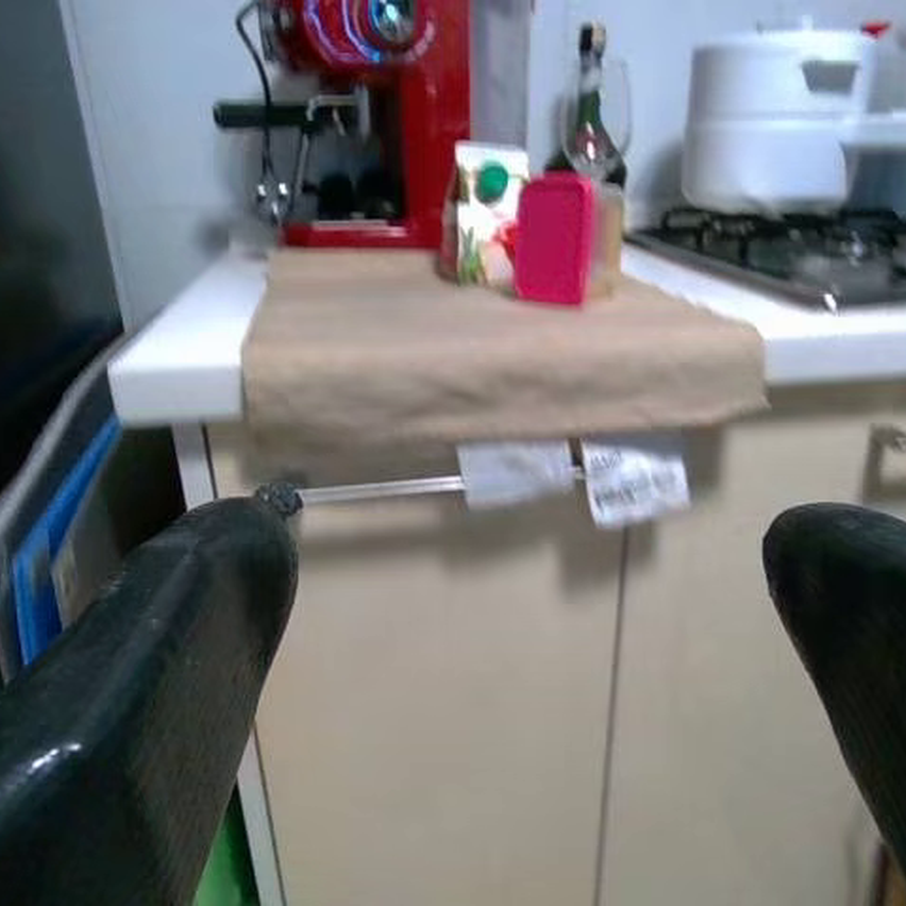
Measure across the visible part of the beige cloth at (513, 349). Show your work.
Real size ~ 32.7 cm
Endpoints: (244, 349), (761, 349)
Size in pixels = 761 - 244 = 517 px
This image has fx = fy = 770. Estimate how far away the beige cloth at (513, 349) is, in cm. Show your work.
Distance = focal length * real size / size in pixels = 770 * 32.7 / 517 = 48.7 cm
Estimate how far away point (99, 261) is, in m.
0.846
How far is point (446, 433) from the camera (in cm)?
48.1
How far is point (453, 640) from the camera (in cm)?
58.1
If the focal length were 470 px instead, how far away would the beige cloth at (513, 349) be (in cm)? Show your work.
Distance = focal length * real size / size in pixels = 470 * 32.7 / 517 = 29.7 cm
